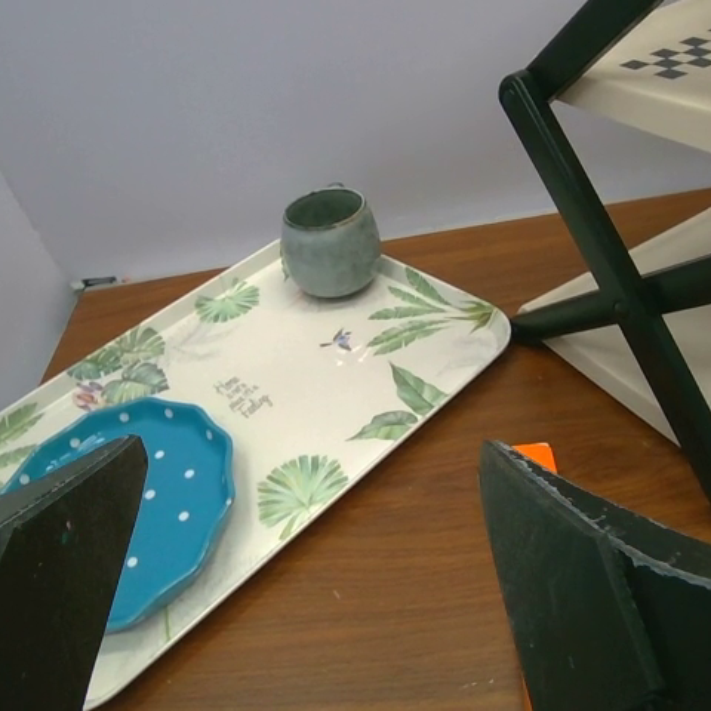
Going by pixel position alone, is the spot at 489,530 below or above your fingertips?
In the frame, the spot at 489,530 is below the fingertips.

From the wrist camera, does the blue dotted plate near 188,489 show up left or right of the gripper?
Left for the blue dotted plate near 188,489.

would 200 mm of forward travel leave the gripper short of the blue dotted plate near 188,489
nope

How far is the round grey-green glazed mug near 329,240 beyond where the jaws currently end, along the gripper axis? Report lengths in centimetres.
Approx. 34.9 cm.

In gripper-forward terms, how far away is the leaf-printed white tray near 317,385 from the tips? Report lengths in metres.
Looks like 0.235 m.

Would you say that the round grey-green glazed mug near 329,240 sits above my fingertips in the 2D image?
Yep.

